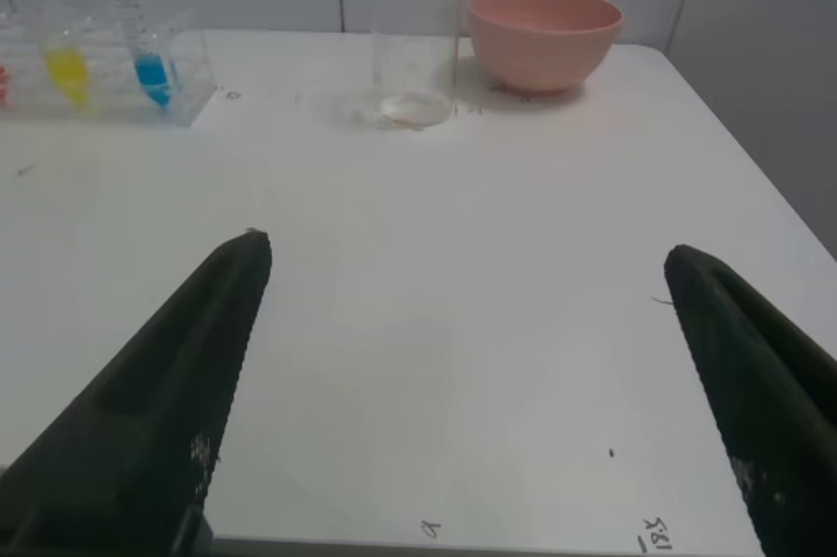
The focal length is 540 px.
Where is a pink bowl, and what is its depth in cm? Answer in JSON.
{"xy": [542, 17], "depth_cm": 56.9}
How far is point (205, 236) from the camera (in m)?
0.35
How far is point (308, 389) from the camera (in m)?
0.26
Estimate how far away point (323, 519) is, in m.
0.21
